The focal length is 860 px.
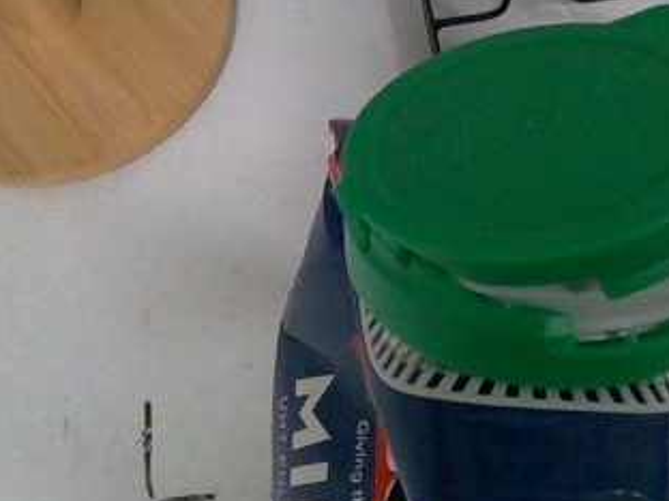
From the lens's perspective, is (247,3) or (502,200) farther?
(247,3)

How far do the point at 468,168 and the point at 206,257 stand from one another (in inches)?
8.68

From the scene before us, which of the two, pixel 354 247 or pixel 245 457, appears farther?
pixel 245 457

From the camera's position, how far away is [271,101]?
296mm

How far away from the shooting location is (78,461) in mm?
262

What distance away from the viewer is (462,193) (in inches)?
2.52

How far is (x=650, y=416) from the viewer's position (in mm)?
61

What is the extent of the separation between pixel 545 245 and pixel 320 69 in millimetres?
248

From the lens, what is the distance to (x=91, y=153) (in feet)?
0.92

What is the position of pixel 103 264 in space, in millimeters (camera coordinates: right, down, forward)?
(-73, 4, 281)

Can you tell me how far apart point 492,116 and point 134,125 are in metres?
0.23

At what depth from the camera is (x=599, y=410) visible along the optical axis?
0.06m

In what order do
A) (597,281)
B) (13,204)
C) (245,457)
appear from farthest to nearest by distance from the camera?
(13,204) → (245,457) → (597,281)

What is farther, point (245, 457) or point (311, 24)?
point (311, 24)

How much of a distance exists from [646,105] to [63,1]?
258 millimetres

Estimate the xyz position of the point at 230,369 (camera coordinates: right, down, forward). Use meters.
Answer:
(-0.031, 0.036, 0.268)

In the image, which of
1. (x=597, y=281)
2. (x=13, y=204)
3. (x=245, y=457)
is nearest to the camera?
(x=597, y=281)

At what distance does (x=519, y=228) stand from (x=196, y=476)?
0.705 feet

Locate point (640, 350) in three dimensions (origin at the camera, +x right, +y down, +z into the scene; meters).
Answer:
(0.022, 0.007, 0.060)

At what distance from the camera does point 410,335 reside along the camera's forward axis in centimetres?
6.6

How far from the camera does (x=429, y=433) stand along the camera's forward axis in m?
0.06

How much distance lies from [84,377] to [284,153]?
0.09 m

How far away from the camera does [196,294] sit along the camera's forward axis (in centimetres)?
27.6
